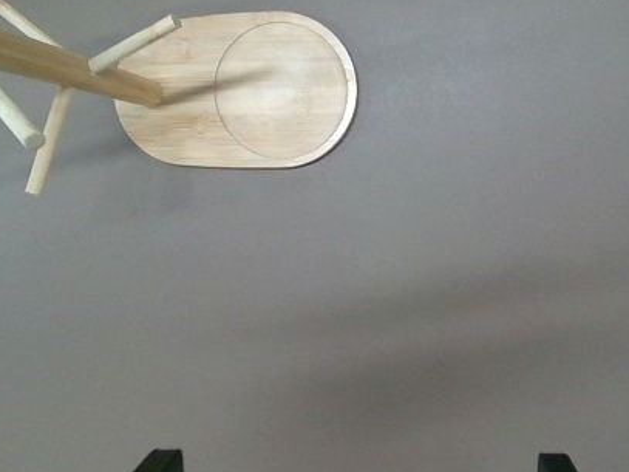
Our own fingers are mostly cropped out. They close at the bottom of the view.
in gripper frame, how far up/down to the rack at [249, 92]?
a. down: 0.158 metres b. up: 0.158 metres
b
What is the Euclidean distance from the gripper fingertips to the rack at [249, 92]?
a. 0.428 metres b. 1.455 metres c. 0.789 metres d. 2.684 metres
a
